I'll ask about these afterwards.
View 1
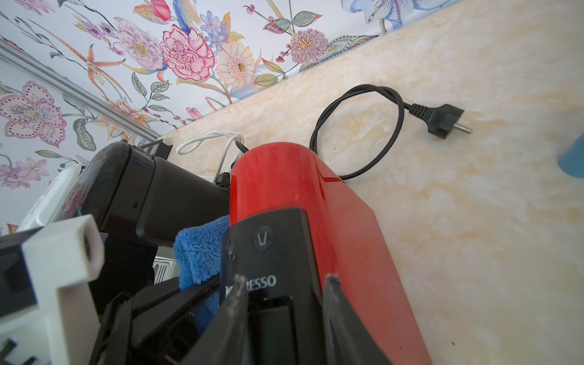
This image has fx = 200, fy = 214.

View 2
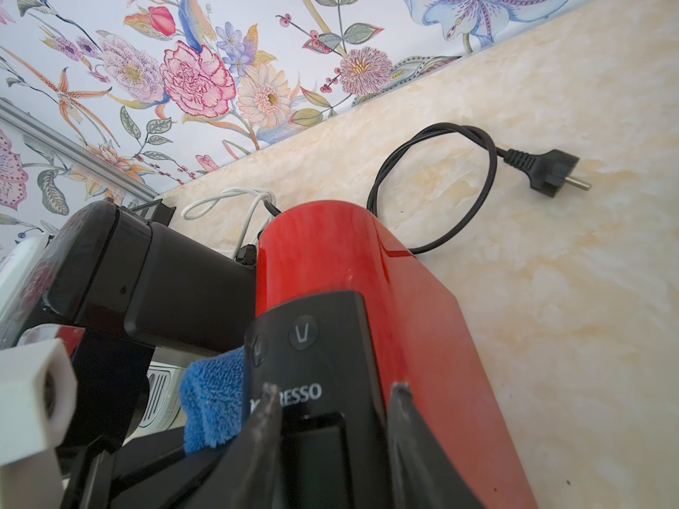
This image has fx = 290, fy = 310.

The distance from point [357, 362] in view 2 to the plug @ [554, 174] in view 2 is 0.254 m.
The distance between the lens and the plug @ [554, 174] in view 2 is 0.250 m.
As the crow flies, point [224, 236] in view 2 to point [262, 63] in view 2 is 0.292 m.
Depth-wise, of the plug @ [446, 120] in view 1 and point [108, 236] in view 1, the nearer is point [108, 236] in view 1.
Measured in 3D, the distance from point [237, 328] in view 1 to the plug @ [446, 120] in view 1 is 0.294 m.
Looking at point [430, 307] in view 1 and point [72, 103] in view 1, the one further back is point [72, 103] in view 1.
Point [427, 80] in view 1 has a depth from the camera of 0.316 m.
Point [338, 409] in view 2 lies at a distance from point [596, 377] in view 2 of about 0.226 m.
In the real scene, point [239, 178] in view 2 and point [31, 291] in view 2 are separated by 0.440 m, point to point.
